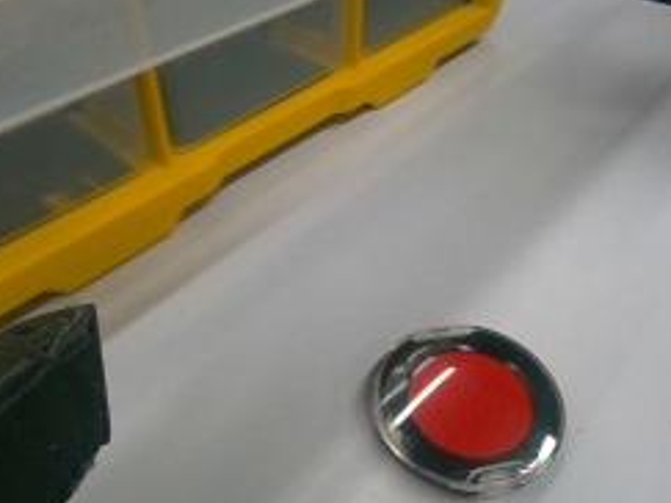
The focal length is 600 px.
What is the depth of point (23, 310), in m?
0.22
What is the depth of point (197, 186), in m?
0.25
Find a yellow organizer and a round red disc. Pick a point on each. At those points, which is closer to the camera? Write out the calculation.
Yellow organizer: pixel (396, 17), depth ≈ 32.5 cm
Round red disc: pixel (468, 391), depth ≈ 19.6 cm
Compare the depths: 19.6 < 32.5
Closer to the camera: round red disc
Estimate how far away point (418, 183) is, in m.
0.28
